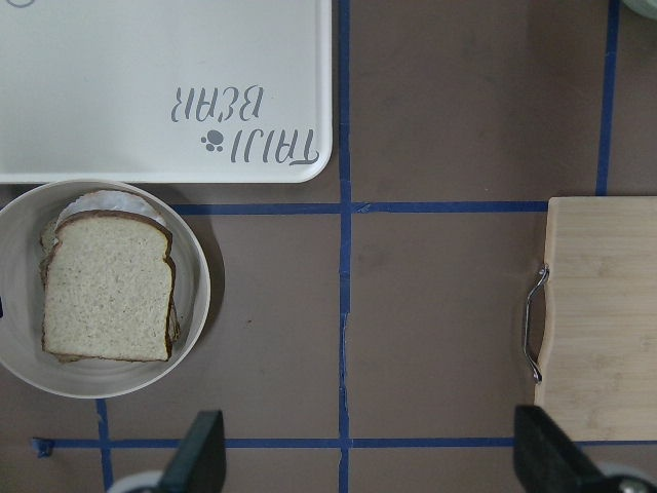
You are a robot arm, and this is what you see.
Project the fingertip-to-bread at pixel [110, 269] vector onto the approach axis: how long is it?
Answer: 251mm
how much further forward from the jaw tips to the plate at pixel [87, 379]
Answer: 292mm
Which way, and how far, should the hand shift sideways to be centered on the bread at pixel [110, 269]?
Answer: 201mm left
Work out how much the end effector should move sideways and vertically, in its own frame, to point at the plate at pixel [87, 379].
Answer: 249mm left, then 104mm down
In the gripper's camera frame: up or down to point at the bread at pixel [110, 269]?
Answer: up
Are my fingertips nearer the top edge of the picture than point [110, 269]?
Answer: no
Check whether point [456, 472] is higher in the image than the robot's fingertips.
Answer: no
